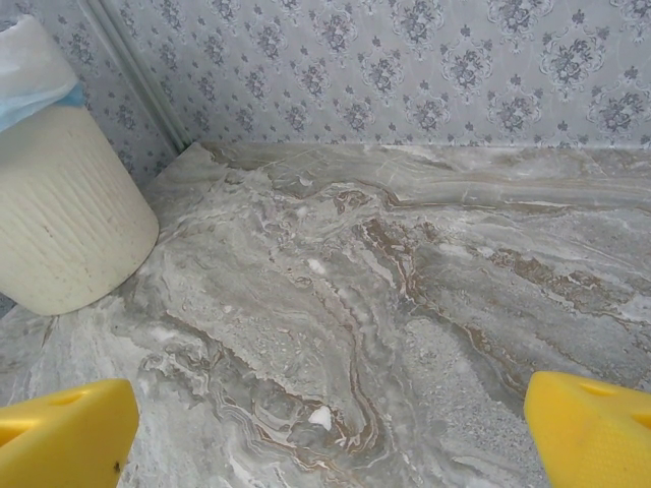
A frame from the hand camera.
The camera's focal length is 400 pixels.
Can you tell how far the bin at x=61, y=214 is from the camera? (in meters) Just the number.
0.461
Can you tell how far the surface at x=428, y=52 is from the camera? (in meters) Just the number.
0.510
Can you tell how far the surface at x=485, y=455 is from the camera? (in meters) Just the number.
0.285
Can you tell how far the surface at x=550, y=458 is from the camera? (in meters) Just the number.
0.084
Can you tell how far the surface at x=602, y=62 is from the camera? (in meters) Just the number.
0.436
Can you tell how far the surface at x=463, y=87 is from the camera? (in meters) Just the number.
0.524
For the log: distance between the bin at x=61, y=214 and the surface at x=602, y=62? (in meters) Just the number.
0.640
